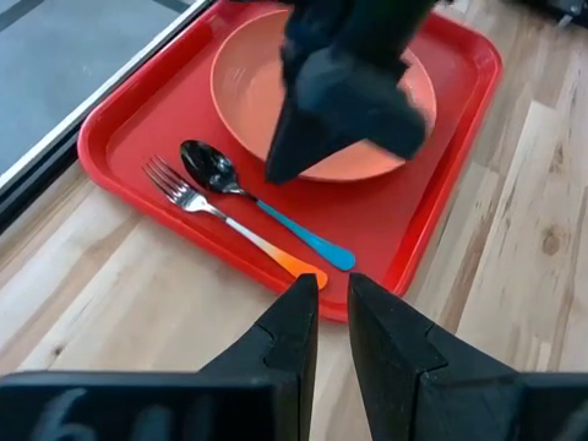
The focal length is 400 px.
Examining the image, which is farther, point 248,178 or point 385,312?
point 248,178

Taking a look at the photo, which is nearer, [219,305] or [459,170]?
[219,305]

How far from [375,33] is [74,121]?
338 mm

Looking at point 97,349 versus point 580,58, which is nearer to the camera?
point 97,349

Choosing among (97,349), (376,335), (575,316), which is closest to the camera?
(376,335)

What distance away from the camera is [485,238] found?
418 millimetres

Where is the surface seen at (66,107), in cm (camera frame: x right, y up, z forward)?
(-83.9, 41.9, 147.2)

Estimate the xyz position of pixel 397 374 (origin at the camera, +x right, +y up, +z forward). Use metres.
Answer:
(0.018, -0.026, 0.067)

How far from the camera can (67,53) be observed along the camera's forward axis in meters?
1.60

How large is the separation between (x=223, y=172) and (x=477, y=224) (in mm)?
274

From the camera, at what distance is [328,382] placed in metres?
0.34

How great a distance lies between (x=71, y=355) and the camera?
0.32 metres

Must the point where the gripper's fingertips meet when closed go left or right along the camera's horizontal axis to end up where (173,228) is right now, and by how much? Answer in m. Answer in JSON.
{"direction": "left", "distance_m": 0.122}

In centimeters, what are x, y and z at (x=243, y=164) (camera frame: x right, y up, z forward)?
(-5.4, 5.9, 42.3)

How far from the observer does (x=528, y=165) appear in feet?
1.54

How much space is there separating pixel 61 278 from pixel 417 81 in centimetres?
42.5

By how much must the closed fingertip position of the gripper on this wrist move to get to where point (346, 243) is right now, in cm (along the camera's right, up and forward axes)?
(4.0, -0.2, 28.5)

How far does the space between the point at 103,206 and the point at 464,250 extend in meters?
0.37

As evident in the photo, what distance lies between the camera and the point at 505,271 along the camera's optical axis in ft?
1.32

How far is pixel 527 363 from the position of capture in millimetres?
362

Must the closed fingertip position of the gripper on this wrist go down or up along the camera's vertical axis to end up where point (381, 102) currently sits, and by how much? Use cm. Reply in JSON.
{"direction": "up", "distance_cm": 6.7}

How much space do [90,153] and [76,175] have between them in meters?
0.03

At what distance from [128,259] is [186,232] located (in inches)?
2.37

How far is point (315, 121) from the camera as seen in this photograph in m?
0.23

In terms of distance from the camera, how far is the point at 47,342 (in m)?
0.33

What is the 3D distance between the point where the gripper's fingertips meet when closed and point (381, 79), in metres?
0.10

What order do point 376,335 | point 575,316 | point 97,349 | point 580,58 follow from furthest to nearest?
1. point 580,58
2. point 575,316
3. point 97,349
4. point 376,335
